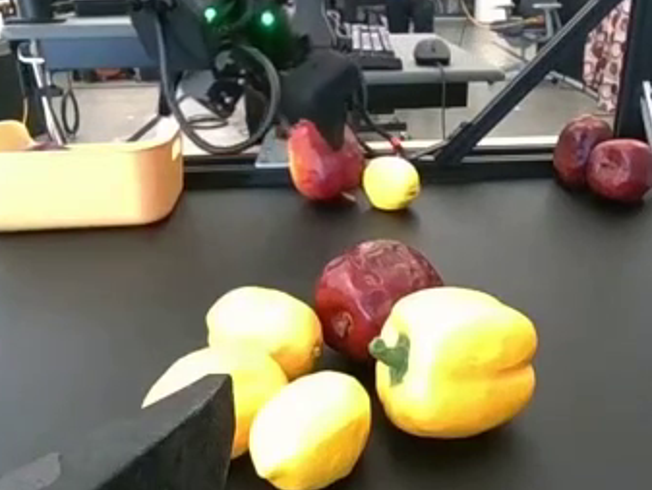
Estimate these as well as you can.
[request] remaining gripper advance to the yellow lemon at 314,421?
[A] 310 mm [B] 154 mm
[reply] B
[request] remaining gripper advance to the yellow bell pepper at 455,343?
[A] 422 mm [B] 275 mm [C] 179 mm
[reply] C
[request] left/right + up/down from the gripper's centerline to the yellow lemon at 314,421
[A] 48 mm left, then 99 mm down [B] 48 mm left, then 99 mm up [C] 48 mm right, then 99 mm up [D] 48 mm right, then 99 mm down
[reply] A
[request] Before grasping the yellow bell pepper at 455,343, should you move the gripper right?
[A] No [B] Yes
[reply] B
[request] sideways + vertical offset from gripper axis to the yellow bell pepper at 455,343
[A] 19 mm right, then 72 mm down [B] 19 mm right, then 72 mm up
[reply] A
